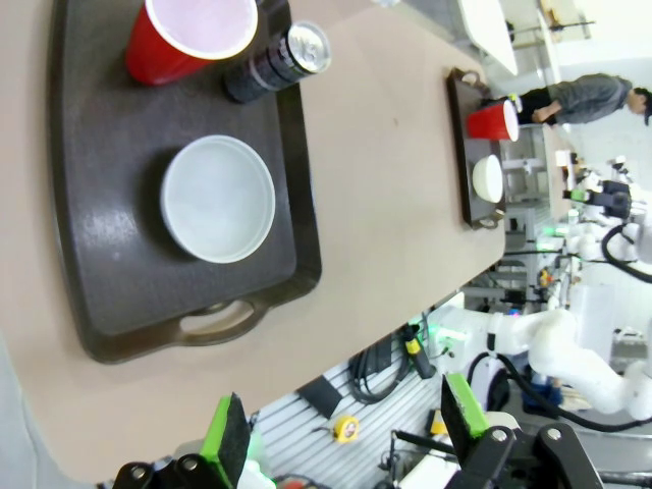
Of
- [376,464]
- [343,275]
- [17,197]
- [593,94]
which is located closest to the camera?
[17,197]

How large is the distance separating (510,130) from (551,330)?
0.476 m

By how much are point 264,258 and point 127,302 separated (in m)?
0.173

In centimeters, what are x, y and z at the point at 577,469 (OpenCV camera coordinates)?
(6.3, 5.3, 6.3)

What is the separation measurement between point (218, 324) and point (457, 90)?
2.276 feet

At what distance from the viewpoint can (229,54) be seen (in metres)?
0.258

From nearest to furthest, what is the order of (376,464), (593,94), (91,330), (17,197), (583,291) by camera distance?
(17,197) < (91,330) < (376,464) < (593,94) < (583,291)

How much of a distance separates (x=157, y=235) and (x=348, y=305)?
0.990ft

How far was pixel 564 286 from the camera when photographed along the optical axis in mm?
1652

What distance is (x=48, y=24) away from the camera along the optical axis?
0.230m

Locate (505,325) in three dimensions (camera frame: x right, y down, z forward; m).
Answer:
(0.483, 0.189, 0.860)

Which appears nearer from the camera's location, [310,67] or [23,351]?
[23,351]

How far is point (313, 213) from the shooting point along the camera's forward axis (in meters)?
0.454

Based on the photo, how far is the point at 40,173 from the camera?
25.0 cm

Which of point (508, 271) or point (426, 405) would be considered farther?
point (508, 271)

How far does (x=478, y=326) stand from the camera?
922 mm

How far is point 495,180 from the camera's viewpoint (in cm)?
82.4

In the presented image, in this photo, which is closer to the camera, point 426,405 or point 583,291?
point 426,405

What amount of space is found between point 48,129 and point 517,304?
6.626ft

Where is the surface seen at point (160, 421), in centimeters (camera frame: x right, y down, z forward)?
(-16.9, 18.0, 34.2)

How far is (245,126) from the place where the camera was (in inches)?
16.15

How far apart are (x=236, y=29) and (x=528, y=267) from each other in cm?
177.3

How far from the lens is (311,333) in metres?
0.498
